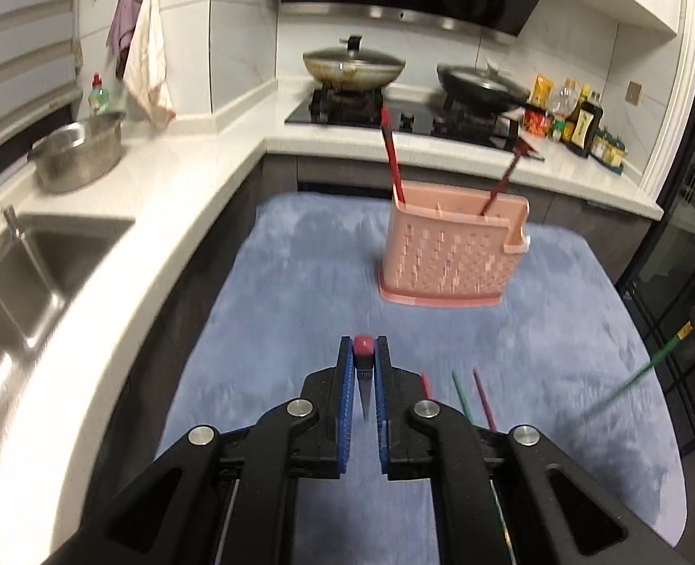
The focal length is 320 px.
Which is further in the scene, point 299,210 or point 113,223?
point 299,210

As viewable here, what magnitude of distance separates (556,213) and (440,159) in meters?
0.411

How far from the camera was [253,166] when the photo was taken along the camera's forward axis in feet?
2.139

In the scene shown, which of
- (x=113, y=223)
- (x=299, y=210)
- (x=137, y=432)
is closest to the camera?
(x=137, y=432)

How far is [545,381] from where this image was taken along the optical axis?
1.140 ft

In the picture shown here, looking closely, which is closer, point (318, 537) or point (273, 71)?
point (318, 537)

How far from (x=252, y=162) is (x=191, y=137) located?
0.716 feet

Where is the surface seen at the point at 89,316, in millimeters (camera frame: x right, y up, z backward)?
(-306, -46, -291)

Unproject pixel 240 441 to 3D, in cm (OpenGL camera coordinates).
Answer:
(-2.8, -4.2, -7.4)

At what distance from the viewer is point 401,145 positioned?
0.709m

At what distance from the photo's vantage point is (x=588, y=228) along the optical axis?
2.650 feet

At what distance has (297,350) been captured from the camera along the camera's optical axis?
37.2 centimetres

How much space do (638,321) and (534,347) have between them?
41.46 inches

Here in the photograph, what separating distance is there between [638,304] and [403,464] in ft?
4.627

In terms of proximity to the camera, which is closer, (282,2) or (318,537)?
(318,537)

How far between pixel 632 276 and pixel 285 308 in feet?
4.303

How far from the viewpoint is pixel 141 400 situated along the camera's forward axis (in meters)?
0.331

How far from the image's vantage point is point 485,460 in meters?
0.065

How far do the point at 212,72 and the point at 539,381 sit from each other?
0.884 m

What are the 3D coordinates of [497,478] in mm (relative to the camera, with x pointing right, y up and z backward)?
(38, -52, -66)

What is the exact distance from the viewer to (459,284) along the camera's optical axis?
41.0 centimetres

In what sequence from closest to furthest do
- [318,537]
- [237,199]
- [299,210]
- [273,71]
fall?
1. [318,537]
2. [299,210]
3. [237,199]
4. [273,71]

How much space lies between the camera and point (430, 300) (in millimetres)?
431
